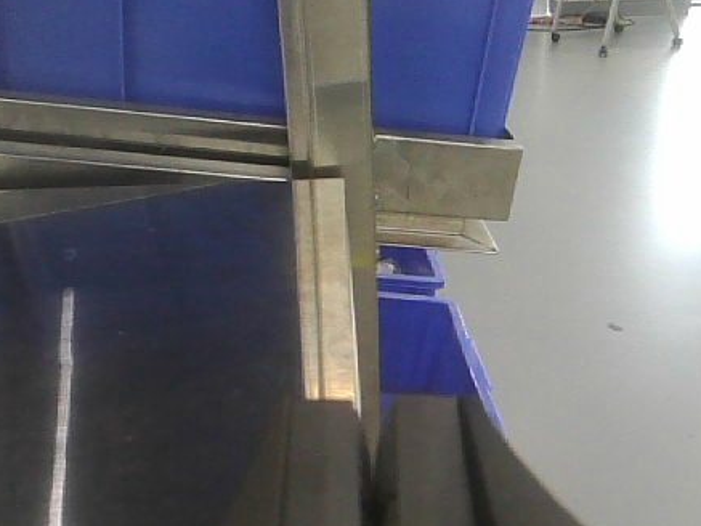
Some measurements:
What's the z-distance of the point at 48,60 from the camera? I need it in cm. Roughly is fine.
Estimated at 64 cm.
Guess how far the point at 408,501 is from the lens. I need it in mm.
The depth is 93 mm.
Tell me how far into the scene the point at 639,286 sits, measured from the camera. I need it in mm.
The depth is 2012 mm.
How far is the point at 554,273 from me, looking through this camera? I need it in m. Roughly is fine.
It's 2.08 m away.
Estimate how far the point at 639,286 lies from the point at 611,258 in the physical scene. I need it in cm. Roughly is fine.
My estimate is 15 cm.
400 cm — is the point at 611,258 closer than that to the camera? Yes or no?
yes
